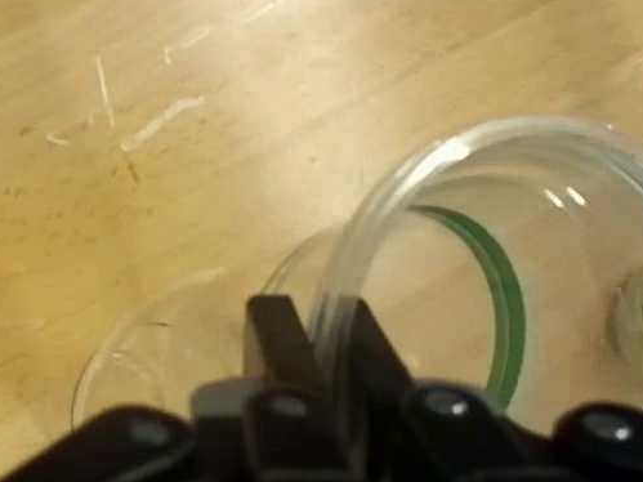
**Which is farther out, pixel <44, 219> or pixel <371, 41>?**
pixel <371, 41>

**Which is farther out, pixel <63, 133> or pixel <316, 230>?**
pixel <316, 230>

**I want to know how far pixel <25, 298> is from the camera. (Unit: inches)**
13.6 inches

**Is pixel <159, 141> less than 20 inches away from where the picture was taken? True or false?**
true

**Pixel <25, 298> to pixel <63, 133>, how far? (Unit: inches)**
2.6 inches

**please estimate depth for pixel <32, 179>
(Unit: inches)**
13.9 inches

